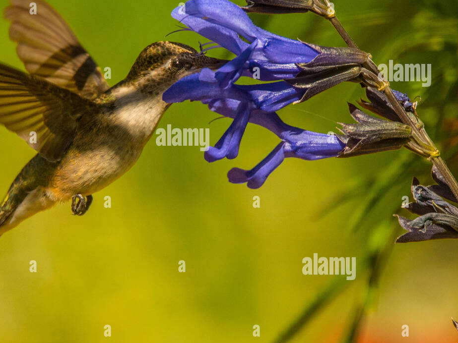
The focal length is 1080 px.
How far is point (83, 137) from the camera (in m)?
0.288
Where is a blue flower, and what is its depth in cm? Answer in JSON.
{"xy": [268, 51], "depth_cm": 22.3}
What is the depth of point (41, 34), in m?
0.299
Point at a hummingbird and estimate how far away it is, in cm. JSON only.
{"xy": [62, 109], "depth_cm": 28.4}
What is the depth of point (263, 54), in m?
0.224
